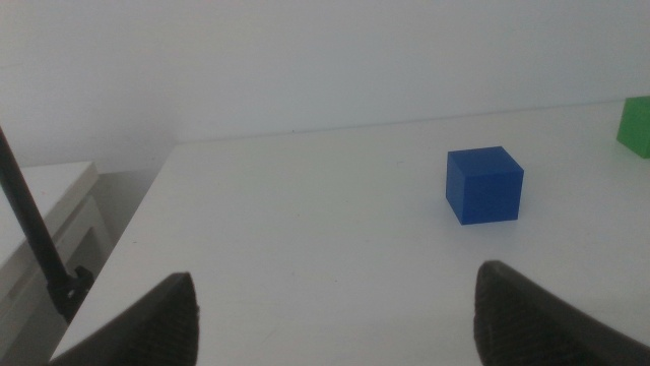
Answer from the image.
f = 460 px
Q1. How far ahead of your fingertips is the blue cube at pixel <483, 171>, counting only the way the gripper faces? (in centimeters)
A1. approx. 25.7 centimeters

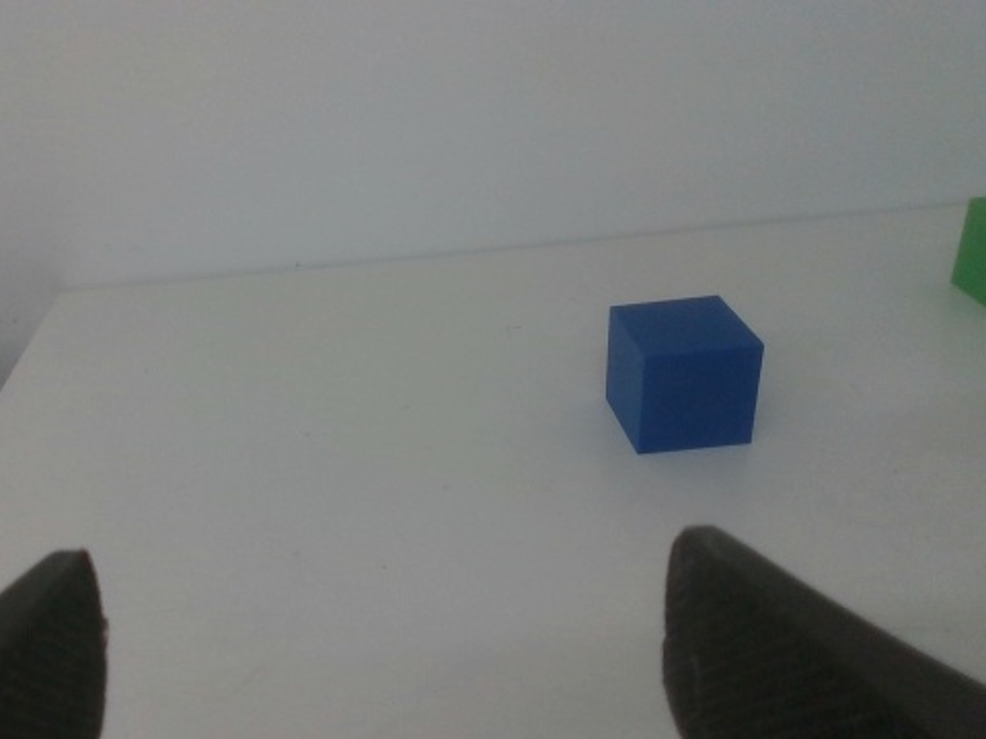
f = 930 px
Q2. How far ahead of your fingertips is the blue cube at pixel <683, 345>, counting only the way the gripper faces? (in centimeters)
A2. approx. 25.7 centimeters

